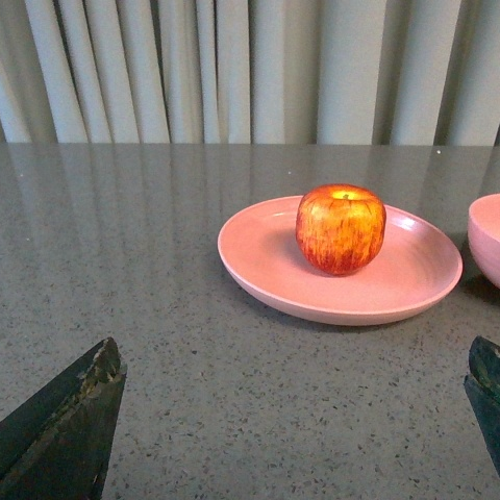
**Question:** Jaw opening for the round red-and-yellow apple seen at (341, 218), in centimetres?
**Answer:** 6.4 centimetres

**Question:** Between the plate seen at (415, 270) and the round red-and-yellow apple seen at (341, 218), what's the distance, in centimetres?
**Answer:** 8.7 centimetres

